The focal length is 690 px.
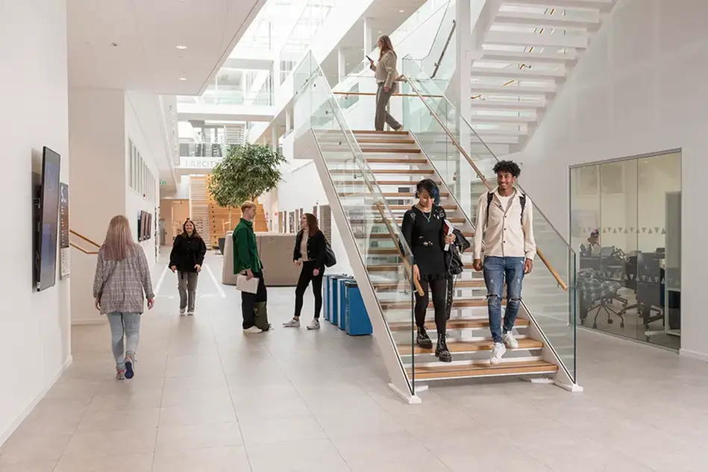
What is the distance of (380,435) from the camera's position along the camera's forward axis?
16.6 feet

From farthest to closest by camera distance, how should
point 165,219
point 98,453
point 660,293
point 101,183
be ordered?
point 165,219, point 101,183, point 660,293, point 98,453

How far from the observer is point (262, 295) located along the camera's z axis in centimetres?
988

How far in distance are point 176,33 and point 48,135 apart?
2769 mm

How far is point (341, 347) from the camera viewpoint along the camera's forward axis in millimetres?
8578

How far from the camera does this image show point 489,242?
664 centimetres

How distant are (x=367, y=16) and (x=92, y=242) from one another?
36.1 feet

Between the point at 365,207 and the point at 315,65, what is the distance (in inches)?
213

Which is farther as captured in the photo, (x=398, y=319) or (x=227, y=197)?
(x=227, y=197)

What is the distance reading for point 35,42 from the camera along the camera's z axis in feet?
19.7

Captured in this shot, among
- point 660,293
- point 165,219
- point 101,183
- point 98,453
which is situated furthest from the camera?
point 165,219

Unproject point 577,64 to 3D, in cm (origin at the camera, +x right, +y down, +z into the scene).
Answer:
(339, -260, 1045)

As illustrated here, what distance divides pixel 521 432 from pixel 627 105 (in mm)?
5799

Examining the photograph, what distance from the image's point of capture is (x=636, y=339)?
30.3 ft

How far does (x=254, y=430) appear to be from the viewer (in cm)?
517

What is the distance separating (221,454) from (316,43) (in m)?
21.6

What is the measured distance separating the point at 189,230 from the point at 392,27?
11097mm

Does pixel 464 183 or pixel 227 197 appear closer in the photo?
pixel 464 183

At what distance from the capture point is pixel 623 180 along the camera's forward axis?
376 inches

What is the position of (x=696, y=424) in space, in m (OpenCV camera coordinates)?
(2.64, 1.46, 5.32)

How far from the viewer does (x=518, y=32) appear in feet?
32.4

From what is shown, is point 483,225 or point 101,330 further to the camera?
point 101,330

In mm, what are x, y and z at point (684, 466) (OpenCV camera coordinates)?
(2108, 1471, 4398)
